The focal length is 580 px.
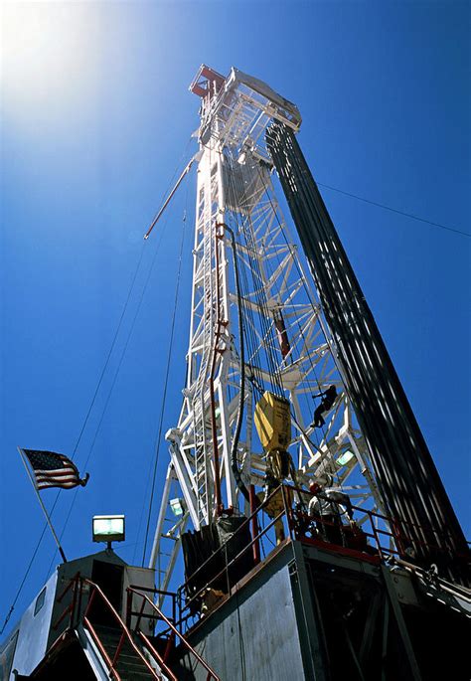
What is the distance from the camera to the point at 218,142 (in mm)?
27266

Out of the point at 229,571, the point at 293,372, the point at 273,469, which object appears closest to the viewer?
the point at 229,571

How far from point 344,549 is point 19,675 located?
280 inches

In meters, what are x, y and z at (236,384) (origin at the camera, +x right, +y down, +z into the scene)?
(0.05, 1.41, 18.83)

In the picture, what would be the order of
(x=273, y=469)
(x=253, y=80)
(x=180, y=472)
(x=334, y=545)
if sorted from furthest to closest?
1. (x=253, y=80)
2. (x=180, y=472)
3. (x=273, y=469)
4. (x=334, y=545)

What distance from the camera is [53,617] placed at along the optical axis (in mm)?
11922

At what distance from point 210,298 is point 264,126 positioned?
37.7 ft

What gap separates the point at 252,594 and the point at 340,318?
30.9ft

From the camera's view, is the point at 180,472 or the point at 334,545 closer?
the point at 334,545

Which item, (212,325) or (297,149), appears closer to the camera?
(212,325)

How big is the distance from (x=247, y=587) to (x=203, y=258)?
15623 millimetres

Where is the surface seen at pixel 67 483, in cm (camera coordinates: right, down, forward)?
(-437, 371, 1516)

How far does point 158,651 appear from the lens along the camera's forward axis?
37.2 ft

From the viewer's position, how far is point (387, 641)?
870 cm

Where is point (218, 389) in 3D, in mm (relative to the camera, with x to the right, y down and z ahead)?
(-517, 1447, 17375)

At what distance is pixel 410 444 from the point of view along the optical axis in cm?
1333

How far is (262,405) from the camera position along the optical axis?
49.7ft

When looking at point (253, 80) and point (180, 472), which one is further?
point (253, 80)

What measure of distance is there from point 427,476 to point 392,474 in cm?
78

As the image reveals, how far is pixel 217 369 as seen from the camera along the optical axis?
1823 centimetres

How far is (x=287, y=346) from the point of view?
72.7 ft

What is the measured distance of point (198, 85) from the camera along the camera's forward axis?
34031mm

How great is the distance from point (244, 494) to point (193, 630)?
3.88 m
